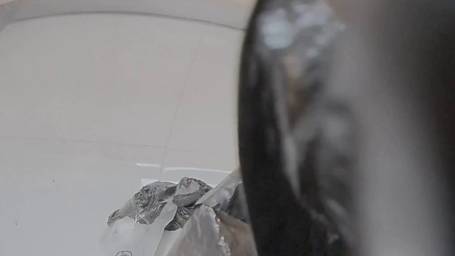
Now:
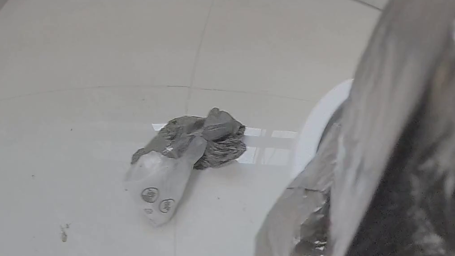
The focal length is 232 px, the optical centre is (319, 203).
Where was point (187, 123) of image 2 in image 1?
[158, 191]
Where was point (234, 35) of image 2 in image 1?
[210, 96]
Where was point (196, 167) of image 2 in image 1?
[167, 228]
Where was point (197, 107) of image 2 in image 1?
[171, 169]
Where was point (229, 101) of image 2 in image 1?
[201, 163]
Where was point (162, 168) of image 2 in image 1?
[134, 233]
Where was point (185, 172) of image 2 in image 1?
[157, 235]
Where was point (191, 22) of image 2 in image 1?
[171, 80]
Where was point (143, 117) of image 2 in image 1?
[120, 176]
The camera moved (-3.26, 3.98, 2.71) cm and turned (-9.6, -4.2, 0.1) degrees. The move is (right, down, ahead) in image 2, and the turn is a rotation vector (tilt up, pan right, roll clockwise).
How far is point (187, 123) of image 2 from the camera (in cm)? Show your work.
Match in image 1: (158, 191)
Lens distortion: too large to triangulate
Estimated depth ≈ 27.2 cm
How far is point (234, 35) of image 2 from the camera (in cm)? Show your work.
Match in image 1: (210, 96)
Lens distortion: too large to triangulate
Estimated depth ≈ 41.1 cm
